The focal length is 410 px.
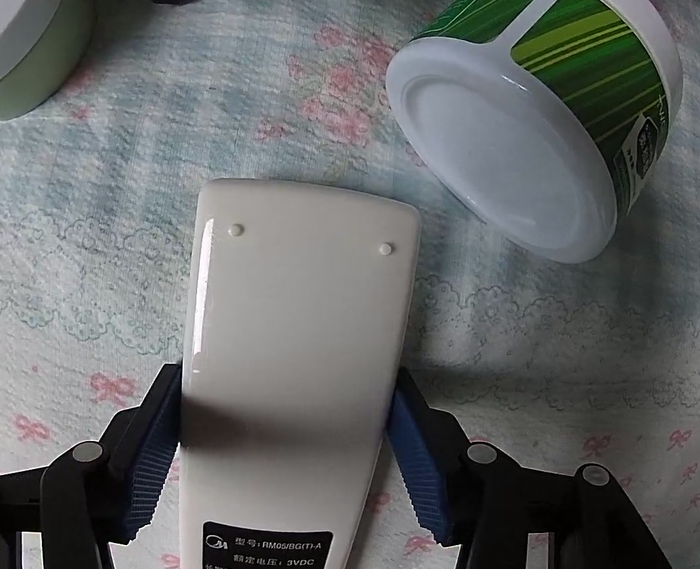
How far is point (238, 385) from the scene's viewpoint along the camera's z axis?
0.10 meters

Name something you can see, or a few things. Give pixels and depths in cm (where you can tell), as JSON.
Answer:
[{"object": "green-striped white tub", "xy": [544, 109]}, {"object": "cream remote control", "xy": [291, 366], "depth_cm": 10.4}]

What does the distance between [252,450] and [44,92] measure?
131 mm

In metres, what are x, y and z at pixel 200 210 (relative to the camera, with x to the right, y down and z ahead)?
(-0.038, -0.019, 0.098)

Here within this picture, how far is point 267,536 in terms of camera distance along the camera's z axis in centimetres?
10.9

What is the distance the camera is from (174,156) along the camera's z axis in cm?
10.6

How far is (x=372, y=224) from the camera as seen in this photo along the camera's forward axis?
4.14 inches

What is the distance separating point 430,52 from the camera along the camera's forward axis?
7.8 cm

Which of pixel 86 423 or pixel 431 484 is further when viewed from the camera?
pixel 86 423

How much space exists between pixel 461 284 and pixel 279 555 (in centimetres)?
10.3

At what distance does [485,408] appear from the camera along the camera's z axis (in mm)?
129

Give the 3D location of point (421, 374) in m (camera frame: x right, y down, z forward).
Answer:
(0.023, 0.028, 0.125)

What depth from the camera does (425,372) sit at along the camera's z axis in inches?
4.93

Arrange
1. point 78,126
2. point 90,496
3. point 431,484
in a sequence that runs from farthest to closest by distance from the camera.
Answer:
point 78,126 → point 431,484 → point 90,496

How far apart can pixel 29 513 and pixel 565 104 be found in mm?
134

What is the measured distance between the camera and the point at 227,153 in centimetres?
10.8

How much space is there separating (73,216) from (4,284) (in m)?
0.04
